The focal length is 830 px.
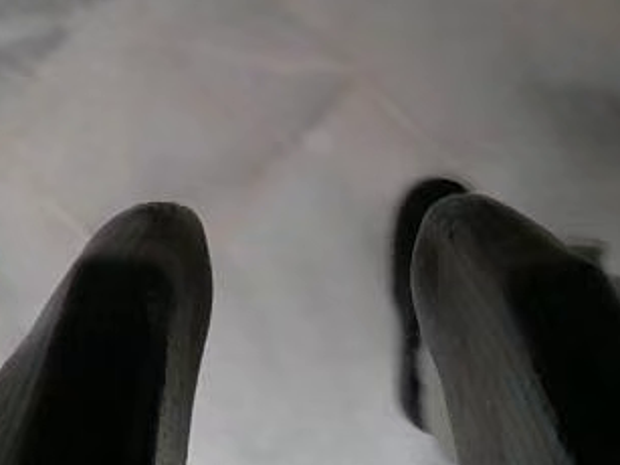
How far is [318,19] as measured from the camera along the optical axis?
0.661 meters

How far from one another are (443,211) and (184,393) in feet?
0.128

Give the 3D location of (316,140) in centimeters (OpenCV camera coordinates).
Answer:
(0.4, -7.5, 66.6)

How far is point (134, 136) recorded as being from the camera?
26.47 inches

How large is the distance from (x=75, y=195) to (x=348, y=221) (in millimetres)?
227

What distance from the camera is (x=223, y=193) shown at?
2.204ft

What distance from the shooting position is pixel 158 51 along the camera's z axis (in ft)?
2.188

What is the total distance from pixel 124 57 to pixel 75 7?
61 mm

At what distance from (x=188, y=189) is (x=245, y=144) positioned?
0.194 ft

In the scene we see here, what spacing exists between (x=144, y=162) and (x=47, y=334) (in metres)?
0.620

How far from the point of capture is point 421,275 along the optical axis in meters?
0.106

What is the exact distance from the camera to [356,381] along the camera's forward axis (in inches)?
26.66

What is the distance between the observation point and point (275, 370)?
0.679 meters

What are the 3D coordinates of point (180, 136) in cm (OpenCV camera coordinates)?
(-10.7, -7.9, 67.1)

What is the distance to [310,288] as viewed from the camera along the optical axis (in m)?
0.674

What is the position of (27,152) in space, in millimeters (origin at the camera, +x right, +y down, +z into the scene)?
(-238, -67, 677)

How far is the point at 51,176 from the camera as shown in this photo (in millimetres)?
677

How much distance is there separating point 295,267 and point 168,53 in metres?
0.204
